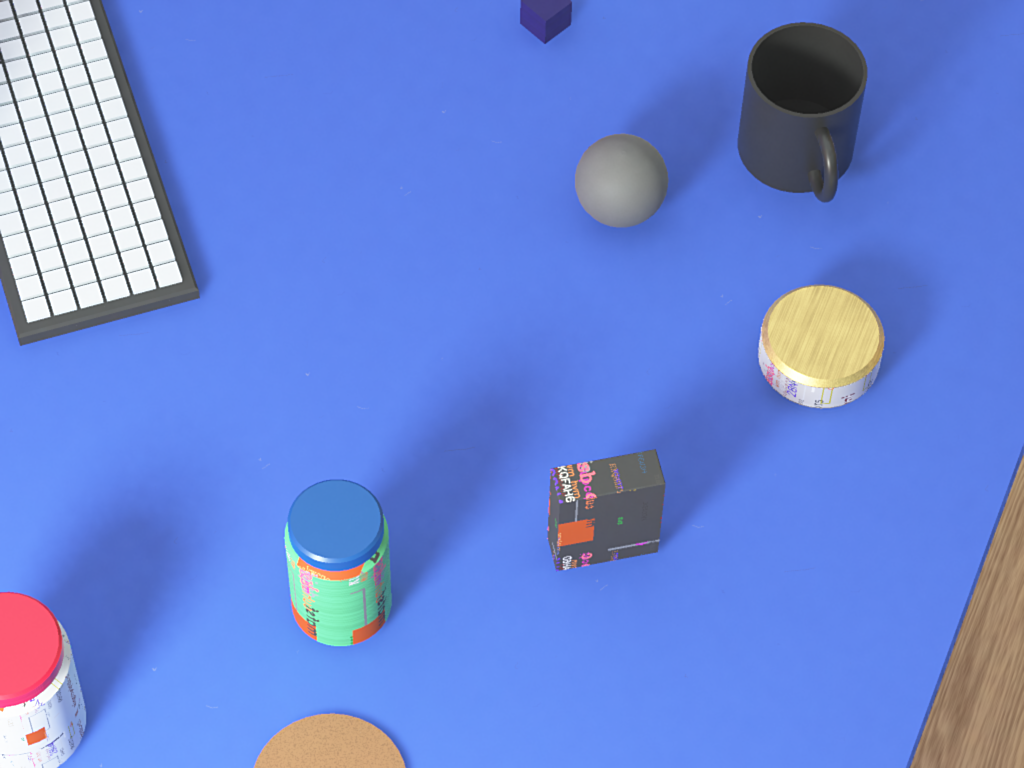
### Find the distance between the spot at pixel (700, 110) and the camera. Round it.
2.2 m

### Find the distance between the spot at pixel (814, 82) and the camera. Round it.
2.2 m

### Find the distance between the ball at (621, 180) and the camera. Round it.
2.1 m

